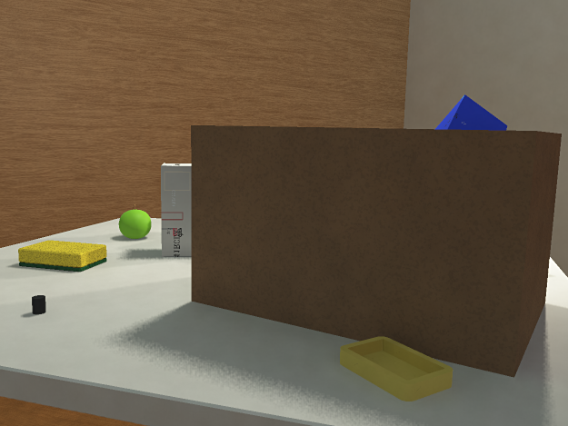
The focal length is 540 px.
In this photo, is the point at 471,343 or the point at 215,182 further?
the point at 215,182

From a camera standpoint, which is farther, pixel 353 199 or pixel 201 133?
pixel 201 133

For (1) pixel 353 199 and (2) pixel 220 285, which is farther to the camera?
(2) pixel 220 285

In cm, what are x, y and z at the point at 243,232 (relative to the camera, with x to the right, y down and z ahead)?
(-4.8, 2.2, 62.4)

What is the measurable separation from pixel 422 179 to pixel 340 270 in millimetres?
129

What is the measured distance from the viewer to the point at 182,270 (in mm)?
828

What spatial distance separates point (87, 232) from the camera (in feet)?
3.617

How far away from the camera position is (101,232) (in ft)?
3.660

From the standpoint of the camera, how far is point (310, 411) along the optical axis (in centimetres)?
41.7

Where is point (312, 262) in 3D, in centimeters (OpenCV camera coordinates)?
(3.0, 5.4, 58.1)

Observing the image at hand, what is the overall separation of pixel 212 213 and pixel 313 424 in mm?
310

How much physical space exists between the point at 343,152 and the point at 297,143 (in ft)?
0.181

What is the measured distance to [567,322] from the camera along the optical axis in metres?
0.632

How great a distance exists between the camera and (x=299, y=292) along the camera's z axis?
0.594 meters

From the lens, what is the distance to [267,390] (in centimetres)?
45.0

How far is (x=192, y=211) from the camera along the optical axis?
661mm

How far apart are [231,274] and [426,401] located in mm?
283
